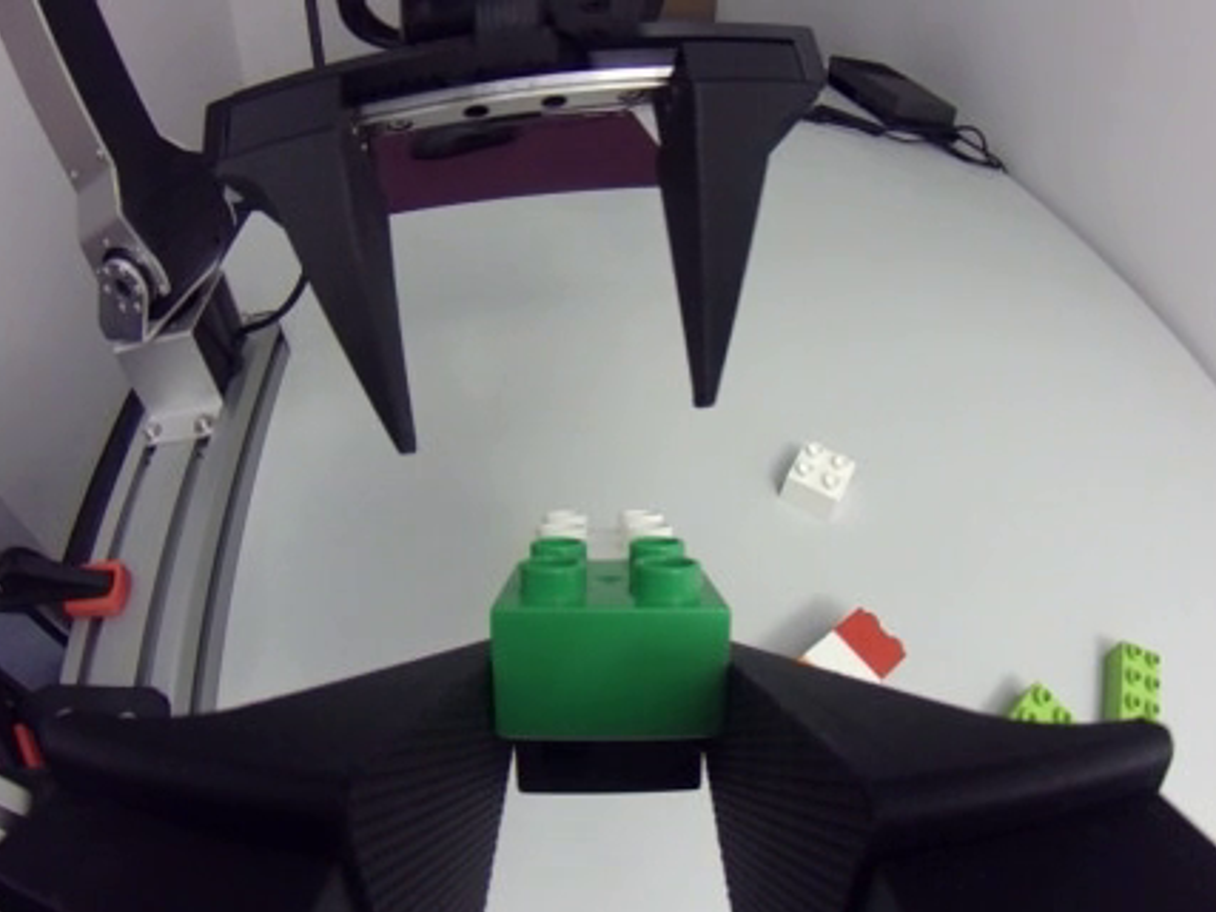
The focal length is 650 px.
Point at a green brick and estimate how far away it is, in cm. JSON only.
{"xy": [608, 628], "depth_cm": 8.2}
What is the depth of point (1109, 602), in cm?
30.6
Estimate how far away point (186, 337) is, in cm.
28.8
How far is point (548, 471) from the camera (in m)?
0.356
